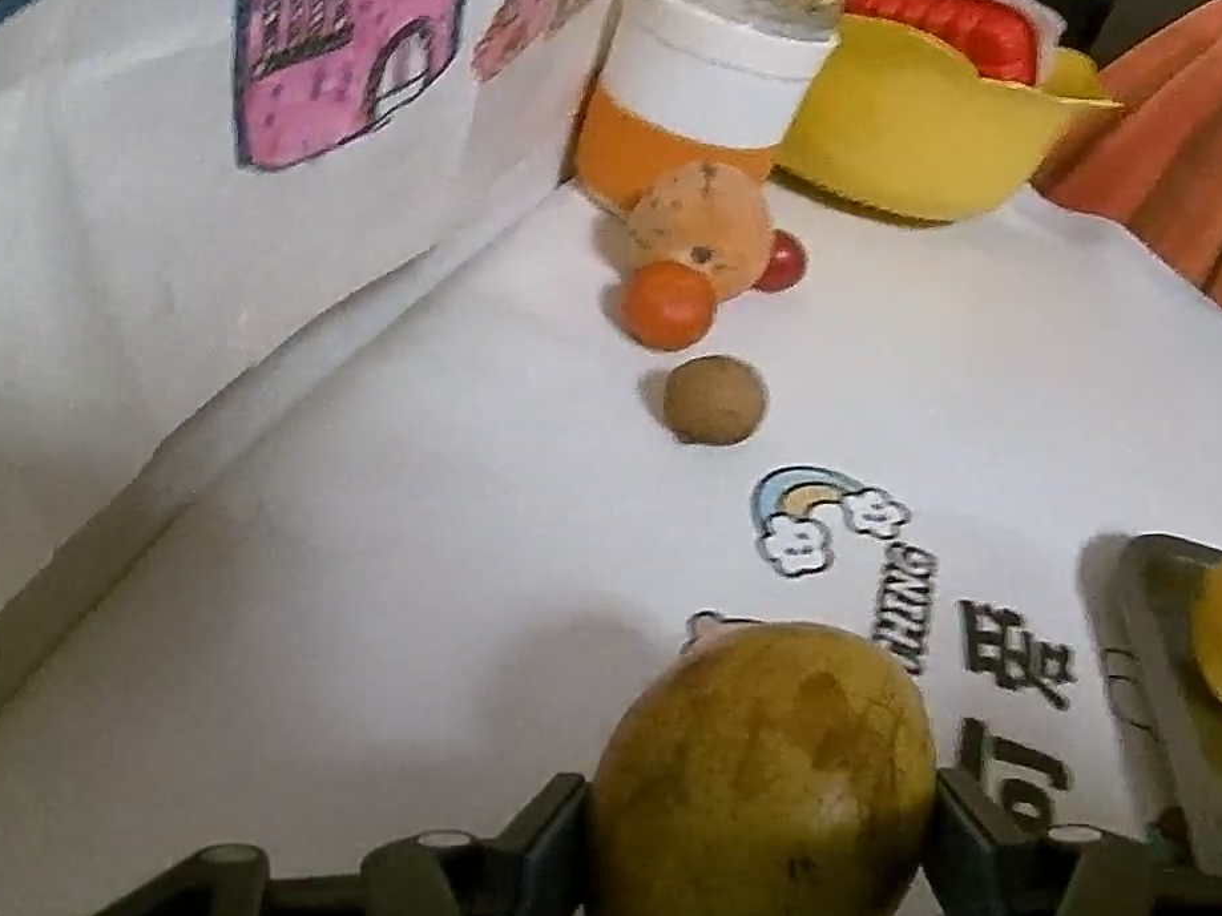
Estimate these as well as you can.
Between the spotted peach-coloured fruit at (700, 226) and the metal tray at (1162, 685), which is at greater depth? The spotted peach-coloured fruit.
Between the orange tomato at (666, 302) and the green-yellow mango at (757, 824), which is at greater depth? The orange tomato.
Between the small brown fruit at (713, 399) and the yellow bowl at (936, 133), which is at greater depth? The yellow bowl.
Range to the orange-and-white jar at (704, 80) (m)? 0.327 m.
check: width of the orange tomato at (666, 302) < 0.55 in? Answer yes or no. No.
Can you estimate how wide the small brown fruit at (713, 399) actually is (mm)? 30 mm.
